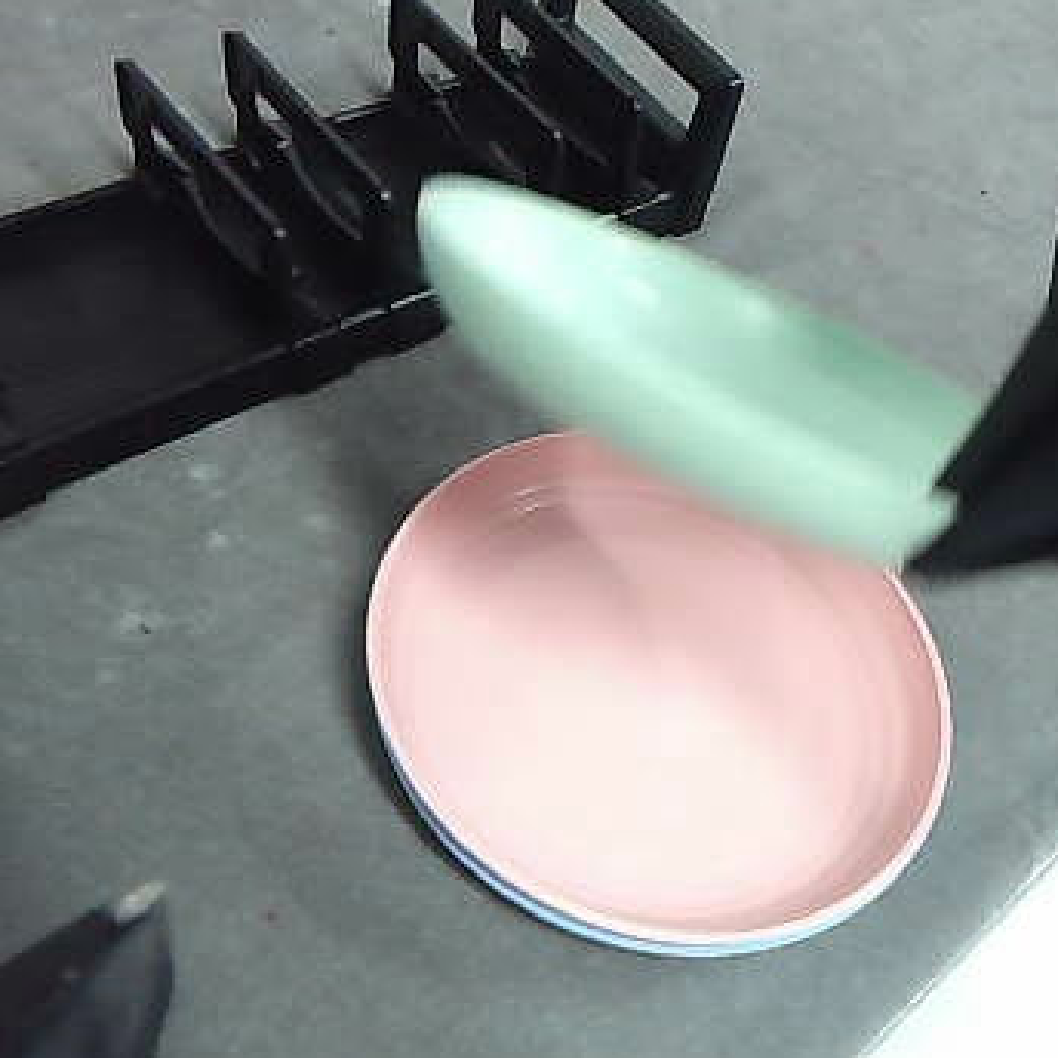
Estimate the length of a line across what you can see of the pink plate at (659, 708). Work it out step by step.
Physical size: about 19.6 cm
Edge pixels: (373, 588), (923, 836)
Size in pixels = sqrt((923 - 373)^2 + (836 - 588)^2) = 603 px
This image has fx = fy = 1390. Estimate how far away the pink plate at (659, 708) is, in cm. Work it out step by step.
Distance from the camera = focal length * physical size / size in pixels = 1390 * 19.6 / 603 = 45.2 cm
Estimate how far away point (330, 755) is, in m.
0.455
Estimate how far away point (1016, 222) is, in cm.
70.3
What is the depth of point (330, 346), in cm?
53.1
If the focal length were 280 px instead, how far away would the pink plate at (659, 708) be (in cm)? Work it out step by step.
Distance from the camera = focal length * physical size / size in pixels = 280 * 19.6 / 603 = 9.1 cm
